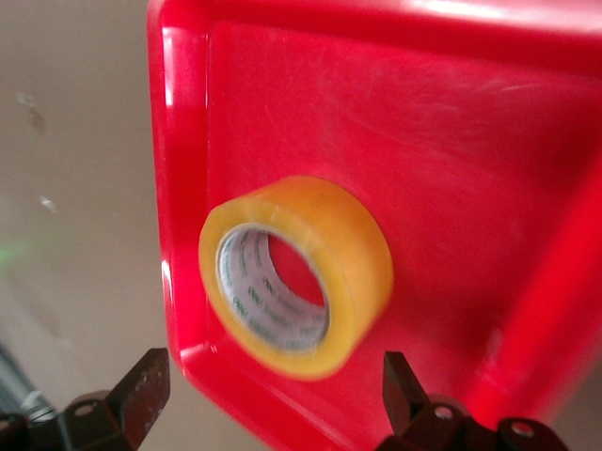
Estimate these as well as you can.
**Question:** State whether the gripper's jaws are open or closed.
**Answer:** Open, holding nothing

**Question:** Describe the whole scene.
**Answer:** A roll of yellowish packing tape with a printed white core sits in a shiny red plastic tray. The tray rests on a plain greyish-beige surface. Two black gripper fingers reach in from the bottom edge of the view.

**Question:** Work out how far the tray near (451, 142) is from the camera's viewpoint. Measure in mm. Return JSON.
**Answer:** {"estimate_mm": 166}

**Question:** Checking: how far is the tape near (320, 272) from my camera right now? Measure in mm. Return JSON.
**Answer:** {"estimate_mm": 176}

